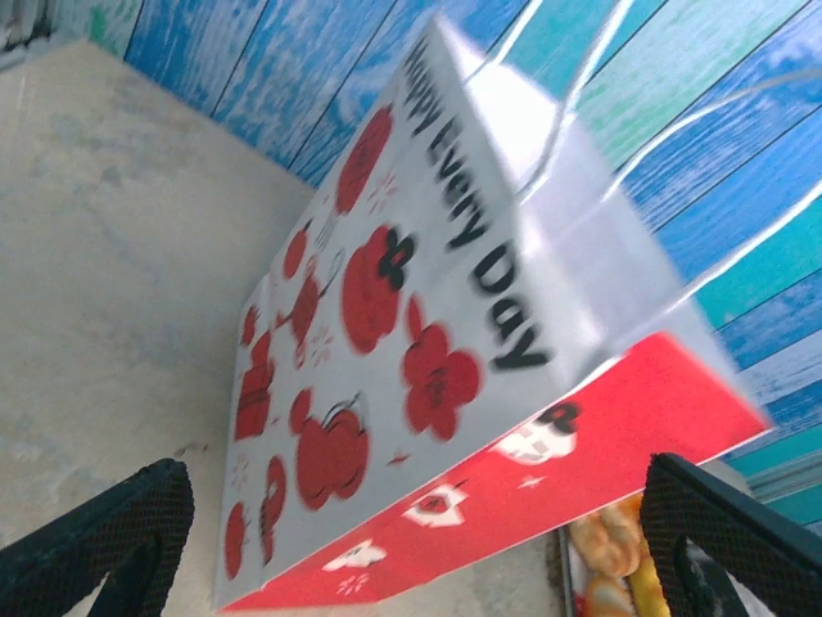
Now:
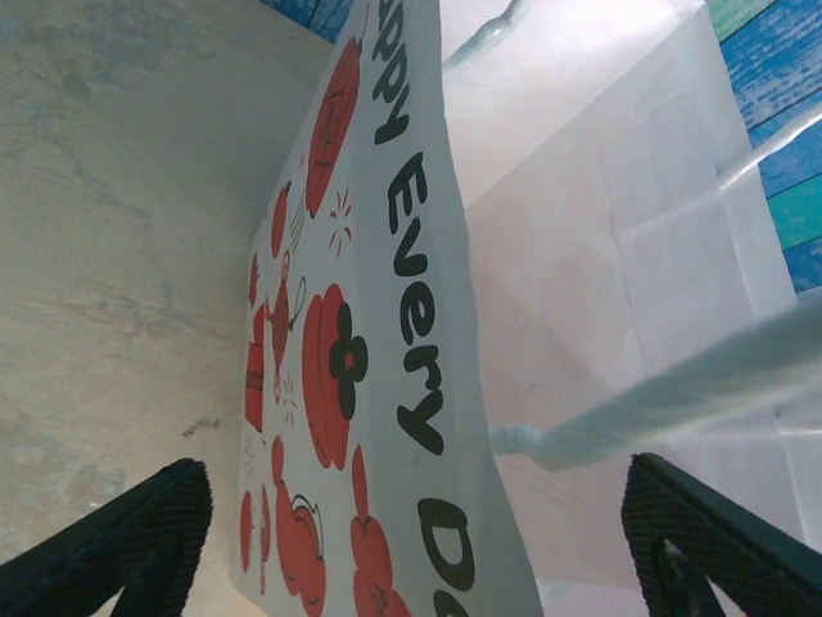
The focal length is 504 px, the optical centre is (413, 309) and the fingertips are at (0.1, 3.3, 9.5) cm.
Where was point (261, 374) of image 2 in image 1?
[265, 381]
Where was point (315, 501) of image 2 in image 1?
[356, 391]
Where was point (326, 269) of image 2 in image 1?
[368, 226]
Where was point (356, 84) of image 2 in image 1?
[389, 123]
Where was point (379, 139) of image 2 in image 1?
[418, 131]
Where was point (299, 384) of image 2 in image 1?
[336, 319]
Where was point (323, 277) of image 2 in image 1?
[364, 234]
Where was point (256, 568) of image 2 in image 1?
[253, 554]
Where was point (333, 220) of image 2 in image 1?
[373, 197]
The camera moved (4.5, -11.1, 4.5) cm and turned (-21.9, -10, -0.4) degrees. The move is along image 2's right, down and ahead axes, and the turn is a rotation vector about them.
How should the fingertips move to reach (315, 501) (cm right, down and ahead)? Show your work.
Match in image 1: (356, 391)
Lens distortion: small
Without the rotation = (356, 391) rotated by (21.9, 10, 0.4) degrees = (445, 195)
Shift in y = 195 − 501 = -306 px
Pixels from centre = 195 − 309 = -114 px
Depth = (focal length × move down − pixels from centre × move ahead) / shift = (504 × (-11.1) − (-114) × 4.5) / (-306) = (-5594.4 − (-513)) / (-306) = -5081.4 / (-306) = 16.6 cm
Right of the camera = (x − centre x) × depth / focal length = (315 − 413) × 16.6 / 504 = -3.2 cm
Down from the camera = (y − centre y) × depth / focal length = (501 − 309) × 16.6 / 504 = 6.3 cm
Offset = (right, down, depth) − fingertips = (-3.2, 6.3, 16.6) − (0.1, 3.3, 9.5) = (-3.3, 3.0, 7.1) cm
Between the fingers? no
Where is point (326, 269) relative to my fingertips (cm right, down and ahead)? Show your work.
Match in image 1: (368, 226)
Lens distortion: small
Without the rotation = (368, 226) rotated by (21.9, 10, 0.4) degrees = (459, 3)
Shift in y = 3 − 269 = -266 px
Pixels from centre = 3 − 309 = -306 px
Depth = (focal length × move down − pixels from centre × move ahead) / shift = (504 × (-11.1) − (-306) × 4.5) / (-266) = (-5594.4 − (-1377)) / (-266) = -4217.4 / (-266) = 15.9 cm
Right of the camera = (x − centre x) × depth / focal length = (326 − 413) × 15.9 / 504 = -2.7 cm
Down from the camera = (y − centre y) × depth / focal length = (269 − 309) × 15.9 / 504 = -1.3 cm
Offset = (right, down, depth) − fingertips = (-2.7, -1.3, 15.9) − (0.1, 3.3, 9.5) = (-2.8, -4.6, 6.4) cm
Between the fingers? no
